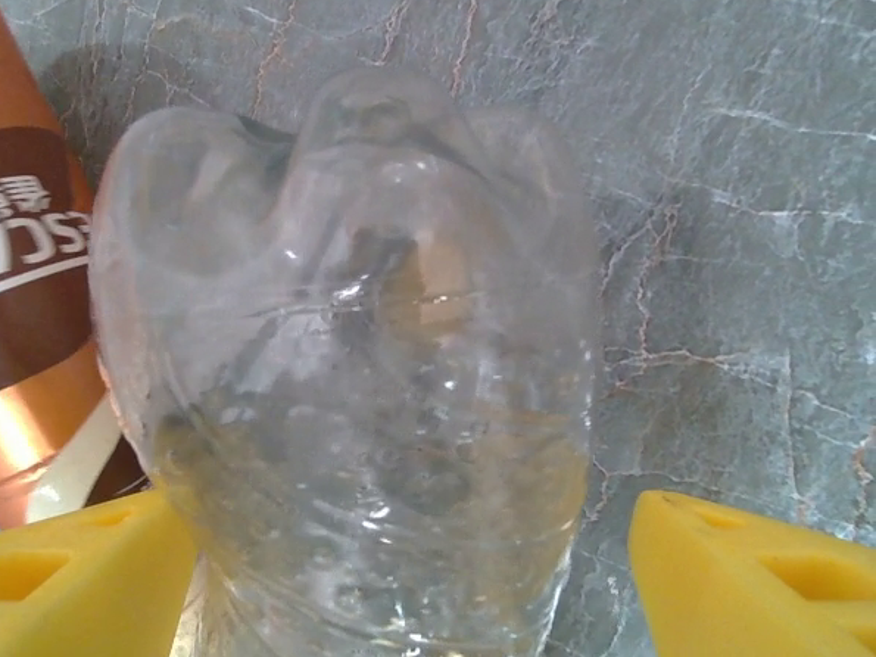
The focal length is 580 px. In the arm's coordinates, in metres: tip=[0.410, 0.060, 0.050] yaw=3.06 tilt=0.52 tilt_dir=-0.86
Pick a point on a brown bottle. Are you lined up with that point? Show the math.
Brown bottle: at (27, 429)
Going straight down, the gripper lands at: (413, 516)
Gap right in the image ~ -0.074 m
Gap up in the image ~ 0.009 m
Image right, in the arm's axes = (cos(yaw), sin(yaw)) = (cos(3.06), sin(3.06)) = (-0.997, 0.082)
Image up, in the arm's axes = (-sin(yaw), cos(yaw)) = (-0.082, -0.997)
Move = gap right * image right + gap up * image up = -0.074 * (-0.997, 0.082) + 0.009 * (-0.082, -0.997) = (0.073, -0.015) m
Target = tip + move = (0.410, 0.060) + (0.073, -0.015) = (0.483, 0.045) m
Distance to move = sqrt(0.073**2 + (-0.015)**2) = 0.075 m
Lined up (within 0.02 m)? 0.075 >= 0.02, so no
